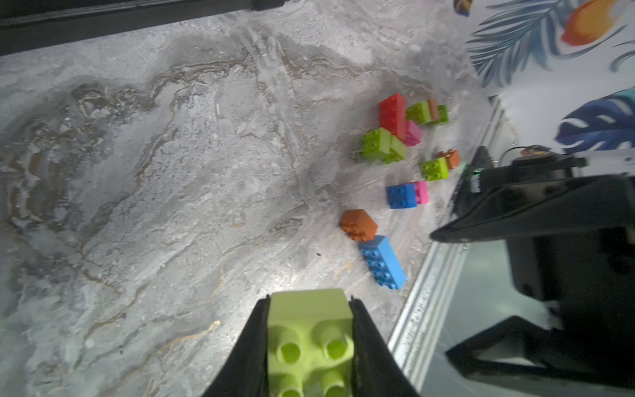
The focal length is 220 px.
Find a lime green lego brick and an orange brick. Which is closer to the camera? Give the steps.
Lime green lego brick: at (435, 167), depth ≈ 35.0 cm
Orange brick: at (358, 225), depth ≈ 25.3 cm
Depths: 25.3 < 35.0
Closer to the camera: orange brick
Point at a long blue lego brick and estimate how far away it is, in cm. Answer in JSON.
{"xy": [378, 252], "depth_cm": 26.5}
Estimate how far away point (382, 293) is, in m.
0.301
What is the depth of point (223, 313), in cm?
19.7
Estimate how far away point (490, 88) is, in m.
0.569
